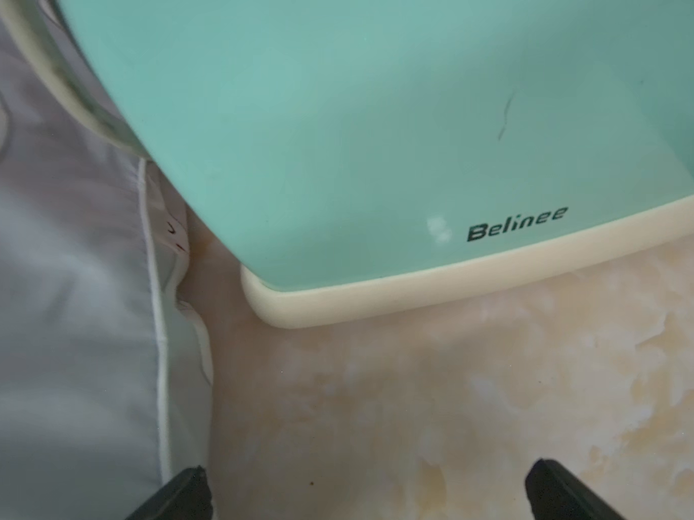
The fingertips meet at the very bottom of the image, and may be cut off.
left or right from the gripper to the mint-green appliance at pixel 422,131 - Right
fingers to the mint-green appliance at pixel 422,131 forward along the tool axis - 5 centimeters
